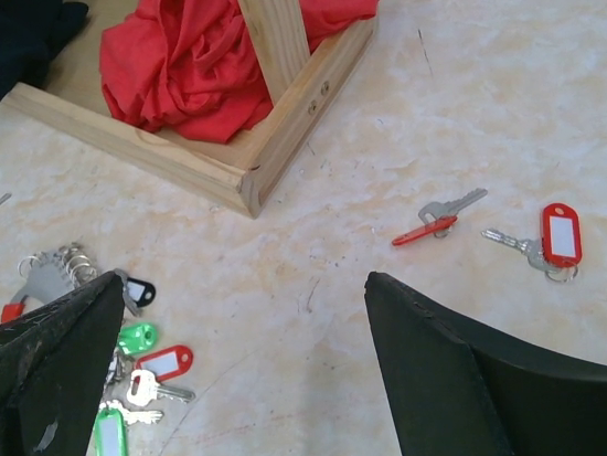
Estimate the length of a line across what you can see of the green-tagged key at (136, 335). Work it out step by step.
Actual size ≈ 2.4 cm
Endpoints: (133, 324), (142, 353)
Size in pixels = √((142 − 133)² + (353 − 324)²) = 30 px
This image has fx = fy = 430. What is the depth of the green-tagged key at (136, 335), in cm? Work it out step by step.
Depth = focal length × actual size ÷ size in pixels = 430 × 2.4 ÷ 30 = 34.4 cm
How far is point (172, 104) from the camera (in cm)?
38.9
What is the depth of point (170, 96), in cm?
38.7
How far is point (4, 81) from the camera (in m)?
0.467
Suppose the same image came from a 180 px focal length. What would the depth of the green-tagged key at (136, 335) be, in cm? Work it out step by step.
Depth = focal length × actual size ÷ size in pixels = 180 × 2.4 ÷ 30 = 14.4 cm
